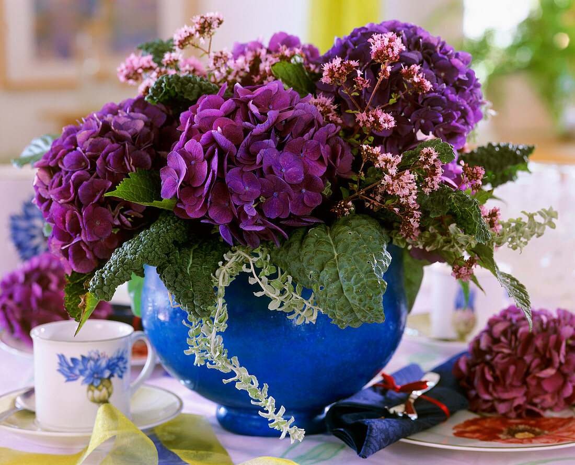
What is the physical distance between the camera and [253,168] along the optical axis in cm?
48

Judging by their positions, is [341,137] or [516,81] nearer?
[341,137]

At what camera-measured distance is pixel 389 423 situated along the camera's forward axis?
590 millimetres

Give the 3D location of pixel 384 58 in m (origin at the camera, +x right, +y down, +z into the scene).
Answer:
(0.08, -0.15, 0.52)

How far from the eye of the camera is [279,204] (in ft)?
1.59

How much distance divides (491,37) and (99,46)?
2.24 metres

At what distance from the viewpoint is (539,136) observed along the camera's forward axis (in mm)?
3316

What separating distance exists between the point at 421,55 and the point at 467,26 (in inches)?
114

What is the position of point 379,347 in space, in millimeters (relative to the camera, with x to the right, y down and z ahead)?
(93, 115, 608)

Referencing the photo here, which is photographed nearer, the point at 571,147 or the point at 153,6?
the point at 571,147

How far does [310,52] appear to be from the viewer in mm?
636

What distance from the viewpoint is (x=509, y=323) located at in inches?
27.8

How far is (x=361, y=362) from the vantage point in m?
0.60

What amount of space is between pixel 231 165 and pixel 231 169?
1 cm

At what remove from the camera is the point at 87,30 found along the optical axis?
3586mm

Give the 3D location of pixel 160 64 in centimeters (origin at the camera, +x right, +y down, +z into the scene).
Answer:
(-15, -20, 71)

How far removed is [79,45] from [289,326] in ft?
11.5

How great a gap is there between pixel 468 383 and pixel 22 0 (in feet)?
11.6

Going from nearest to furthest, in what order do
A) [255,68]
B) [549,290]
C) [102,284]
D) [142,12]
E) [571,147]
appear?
[102,284] < [255,68] < [549,290] < [571,147] < [142,12]

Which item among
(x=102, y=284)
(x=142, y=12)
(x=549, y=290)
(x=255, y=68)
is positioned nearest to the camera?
(x=102, y=284)

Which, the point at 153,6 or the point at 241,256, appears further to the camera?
the point at 153,6

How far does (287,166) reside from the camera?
48 cm

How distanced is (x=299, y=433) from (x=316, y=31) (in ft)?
9.23
